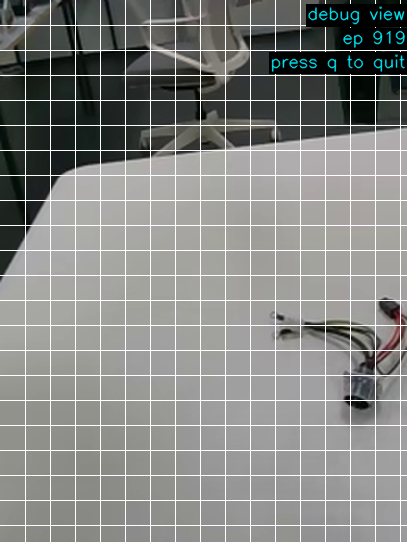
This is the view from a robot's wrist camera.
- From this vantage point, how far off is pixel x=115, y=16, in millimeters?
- 4498 millimeters
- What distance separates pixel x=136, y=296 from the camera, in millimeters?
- 849 millimeters
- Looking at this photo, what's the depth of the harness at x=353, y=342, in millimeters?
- 703 millimeters
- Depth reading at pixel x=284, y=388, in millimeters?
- 667 millimeters
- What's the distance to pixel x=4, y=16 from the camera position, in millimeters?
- 2636 millimeters
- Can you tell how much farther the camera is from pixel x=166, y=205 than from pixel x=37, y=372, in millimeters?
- 308 millimeters
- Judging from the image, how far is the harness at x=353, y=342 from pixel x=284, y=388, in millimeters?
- 91 millimeters
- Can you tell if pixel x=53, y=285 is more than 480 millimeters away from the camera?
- yes
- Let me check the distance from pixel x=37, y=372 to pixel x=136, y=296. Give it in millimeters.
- 150 millimeters
